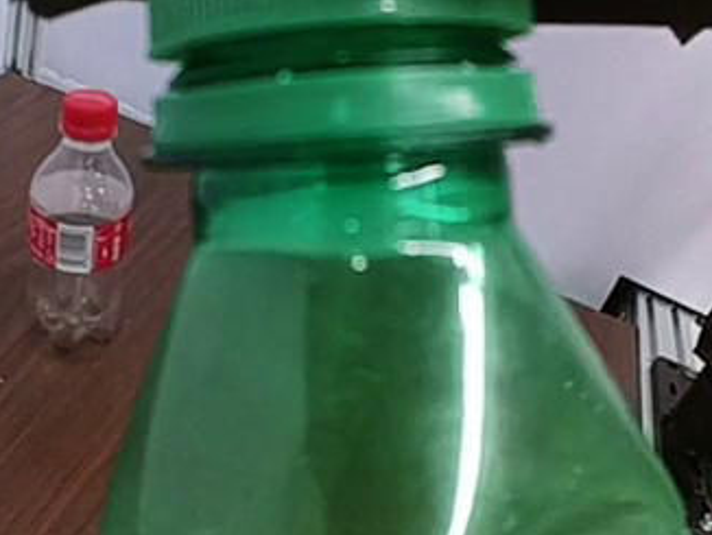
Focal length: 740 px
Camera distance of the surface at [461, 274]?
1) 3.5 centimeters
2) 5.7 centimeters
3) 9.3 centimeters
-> 2)
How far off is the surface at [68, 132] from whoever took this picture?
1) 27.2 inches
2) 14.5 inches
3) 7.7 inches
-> 2)
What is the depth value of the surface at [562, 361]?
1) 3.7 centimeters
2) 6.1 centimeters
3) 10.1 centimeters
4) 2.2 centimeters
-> 2)
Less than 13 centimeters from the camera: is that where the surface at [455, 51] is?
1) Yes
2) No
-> 1)
